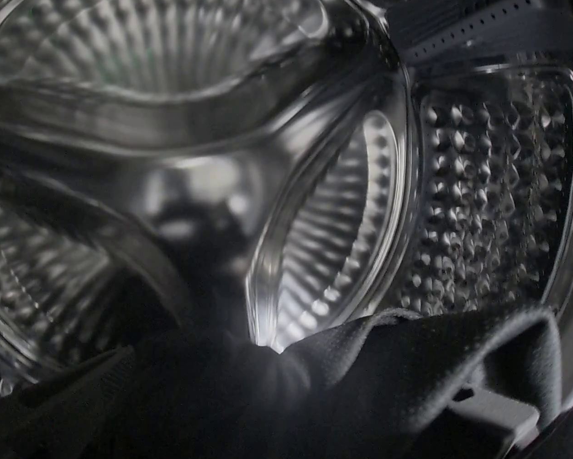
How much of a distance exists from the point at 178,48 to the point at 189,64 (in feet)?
0.048

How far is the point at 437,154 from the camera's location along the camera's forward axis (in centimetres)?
23.7

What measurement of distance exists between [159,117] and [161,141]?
15mm

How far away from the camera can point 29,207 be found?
0.100 metres

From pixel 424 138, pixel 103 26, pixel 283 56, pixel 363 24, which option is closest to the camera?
pixel 103 26

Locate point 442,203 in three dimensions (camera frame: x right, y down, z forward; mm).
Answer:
(172, -28, 243)

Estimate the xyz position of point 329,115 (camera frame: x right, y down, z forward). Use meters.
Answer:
(0.038, -0.092, 0.185)

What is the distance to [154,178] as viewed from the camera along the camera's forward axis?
13.3cm

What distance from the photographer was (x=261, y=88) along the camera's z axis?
151mm

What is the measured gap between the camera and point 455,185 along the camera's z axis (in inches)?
8.89

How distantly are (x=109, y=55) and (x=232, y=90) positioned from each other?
0.087 metres

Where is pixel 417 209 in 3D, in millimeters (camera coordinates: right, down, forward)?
(156, -23, 271)

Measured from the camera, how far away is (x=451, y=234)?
9.20 inches

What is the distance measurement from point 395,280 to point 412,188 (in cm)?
11.1

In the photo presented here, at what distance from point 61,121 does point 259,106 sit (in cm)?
13.4

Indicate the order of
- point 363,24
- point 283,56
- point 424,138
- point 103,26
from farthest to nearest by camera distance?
point 424,138 > point 363,24 > point 283,56 > point 103,26

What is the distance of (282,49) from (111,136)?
0.141m

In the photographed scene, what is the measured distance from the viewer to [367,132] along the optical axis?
24.0cm

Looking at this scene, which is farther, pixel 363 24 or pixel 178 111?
pixel 363 24

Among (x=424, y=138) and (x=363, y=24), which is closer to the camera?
(x=363, y=24)

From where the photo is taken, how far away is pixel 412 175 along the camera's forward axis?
268 millimetres

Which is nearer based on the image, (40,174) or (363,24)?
(40,174)

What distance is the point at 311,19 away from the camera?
171mm
